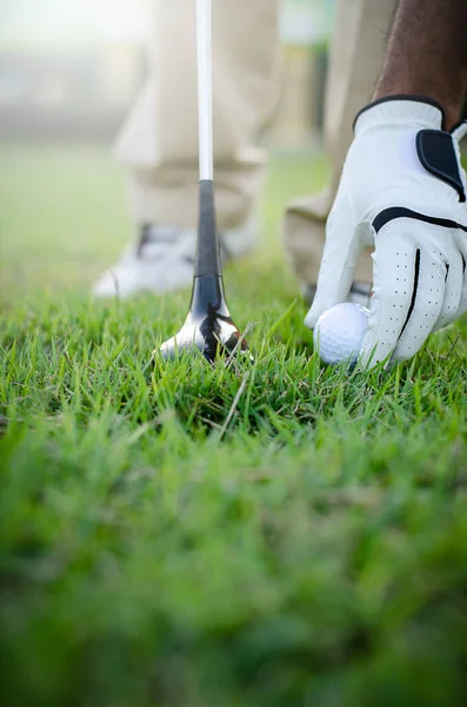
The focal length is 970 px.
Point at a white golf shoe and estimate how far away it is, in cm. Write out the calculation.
Pixel: (166, 261)
Edges: (93, 288), (257, 229)
Span in pixels = sqrt((257 - 93)^2 + (288 - 229)^2) = 174 px
Real span ≈ 19.5 cm
Depth = focal length * real span / span in pixels = 970 * 19.5 / 174 = 108.7 cm
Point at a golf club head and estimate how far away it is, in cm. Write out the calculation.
Pixel: (206, 324)
Edges: (199, 350), (220, 276)
Span in pixels = sqrt((220 - 199)^2 + (350 - 276)^2) = 77 px
Real span ≈ 5.3 cm
Depth = focal length * real span / span in pixels = 970 * 5.3 / 77 = 66.8 cm
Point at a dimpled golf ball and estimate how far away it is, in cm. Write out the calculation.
Pixel: (340, 332)
Edges: (326, 362), (354, 304)
Span in pixels = sqrt((354 - 326)^2 + (362 - 304)^2) = 64 px
Real span ≈ 4.5 cm
Depth = focal length * real span / span in pixels = 970 * 4.5 / 64 = 68.2 cm
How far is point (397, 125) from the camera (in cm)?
69.4
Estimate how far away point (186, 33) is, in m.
1.034
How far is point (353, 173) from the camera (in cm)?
70.0
